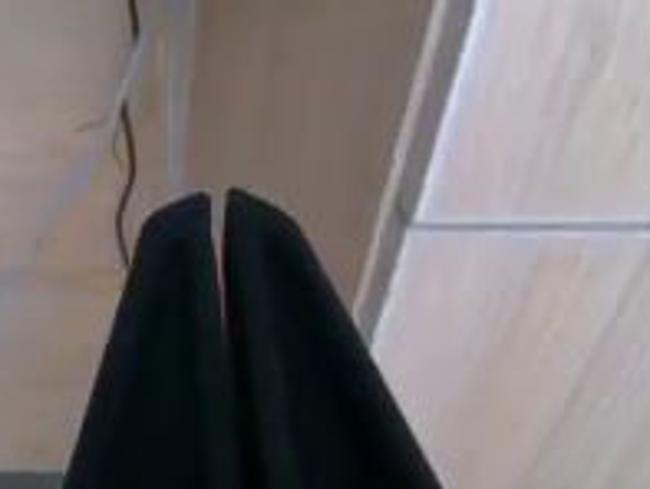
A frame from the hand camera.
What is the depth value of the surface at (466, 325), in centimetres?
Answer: Somewhere near 43.1 cm.
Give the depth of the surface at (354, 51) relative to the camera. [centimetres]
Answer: The surface at (354, 51) sits about 44.7 cm away.
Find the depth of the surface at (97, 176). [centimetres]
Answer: The surface at (97, 176) sits about 95.2 cm away.
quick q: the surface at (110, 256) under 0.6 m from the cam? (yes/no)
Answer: no
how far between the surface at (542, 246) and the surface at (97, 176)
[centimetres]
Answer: 61.5 cm
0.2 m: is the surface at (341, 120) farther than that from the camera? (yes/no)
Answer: yes
